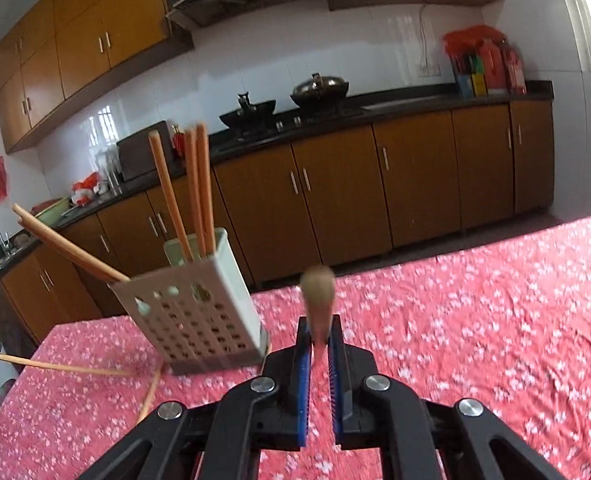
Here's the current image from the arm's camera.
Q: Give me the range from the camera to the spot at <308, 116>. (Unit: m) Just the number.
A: 1.50
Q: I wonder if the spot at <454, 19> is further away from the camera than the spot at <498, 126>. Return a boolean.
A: true
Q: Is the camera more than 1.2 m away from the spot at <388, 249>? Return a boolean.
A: true
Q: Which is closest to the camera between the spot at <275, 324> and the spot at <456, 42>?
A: spot at <275, 324>
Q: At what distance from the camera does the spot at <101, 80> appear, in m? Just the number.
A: 1.36
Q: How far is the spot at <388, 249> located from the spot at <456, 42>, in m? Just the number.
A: 1.44
